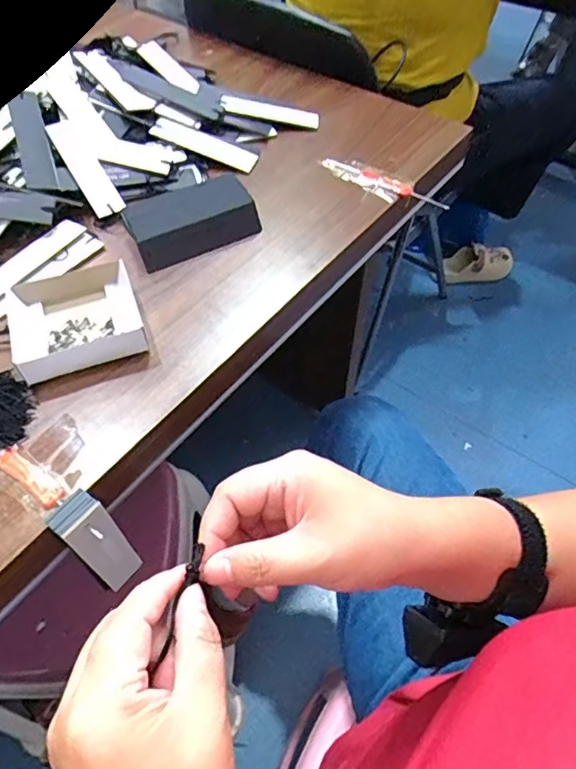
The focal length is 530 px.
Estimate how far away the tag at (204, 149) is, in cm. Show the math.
Opposite edges: (155, 124), (255, 166)
True size ~ 12.8 cm
Size in the image = sqrt((255 - 155)**2 + (166 - 124)**2) = 108 px
Depth = focal length * true size / size in the image = 530 * 12.8 / 108 = 62.8 cm
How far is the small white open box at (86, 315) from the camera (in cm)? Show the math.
Opposite edges: (9, 341), (138, 303)
True size ~ 11.9 cm
Size in the image = sqrt((138 - 9)**2 + (341 - 303)**2) = 134 px
Depth = focal length * true size / size in the image = 530 * 11.9 / 134 = 47.1 cm
